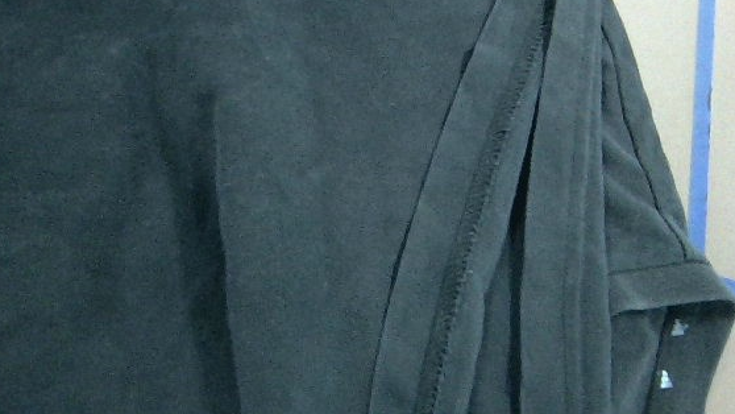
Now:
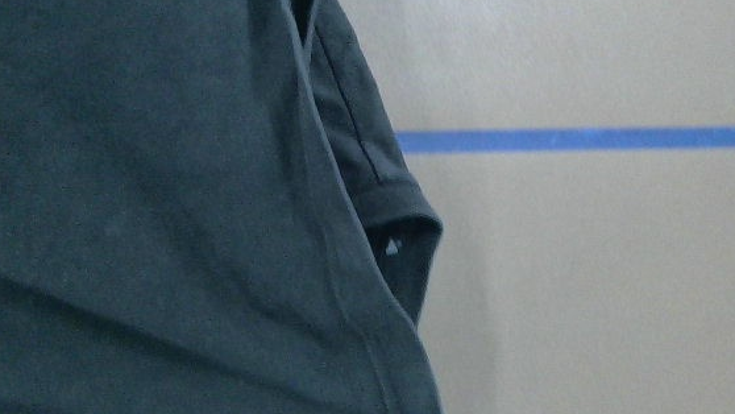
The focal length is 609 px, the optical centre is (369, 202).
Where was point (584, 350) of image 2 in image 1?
out of view
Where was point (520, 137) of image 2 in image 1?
out of view
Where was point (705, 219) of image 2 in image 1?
out of view
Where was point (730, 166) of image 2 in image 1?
out of view
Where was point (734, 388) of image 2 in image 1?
out of view
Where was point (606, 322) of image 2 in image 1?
out of view
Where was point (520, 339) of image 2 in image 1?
out of view
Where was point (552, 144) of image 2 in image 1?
out of view
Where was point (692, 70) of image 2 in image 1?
out of view
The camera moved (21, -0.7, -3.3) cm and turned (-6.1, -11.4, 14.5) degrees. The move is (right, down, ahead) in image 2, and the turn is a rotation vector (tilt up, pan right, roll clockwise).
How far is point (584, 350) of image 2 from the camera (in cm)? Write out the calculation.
Match in image 1: out of view, so can't triangulate
Depth ≈ 25.5 cm
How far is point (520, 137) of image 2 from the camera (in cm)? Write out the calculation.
Match in image 1: out of view, so can't triangulate
Depth ≈ 26.2 cm
